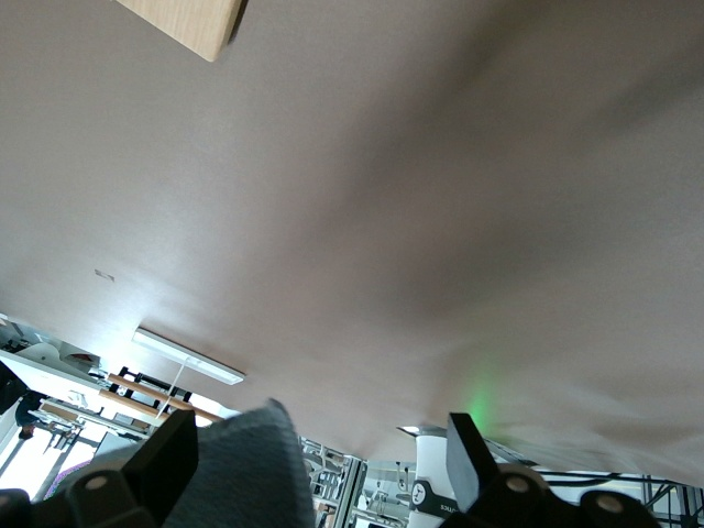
What depth does the camera see the cloth at (x=248, y=479) at? roughly 16 cm
I'd like the distance from the camera to the point at (x=594, y=184). roughly 25 cm
Give me the depth of the point at (x=659, y=132). roughly 22 cm
How far is the point at (x=204, y=67) beyond the point at (x=501, y=62) as seen from the camera? roughly 6 cm
Figure out whether the point at (x=281, y=319) or the point at (x=465, y=241) is nearer the camera. the point at (x=465, y=241)
For this image, is the point at (x=97, y=105) less than 50 cm away from the camera? yes
Can you measure the point at (x=594, y=184) to the cloth at (x=248, y=479)? roughly 25 cm
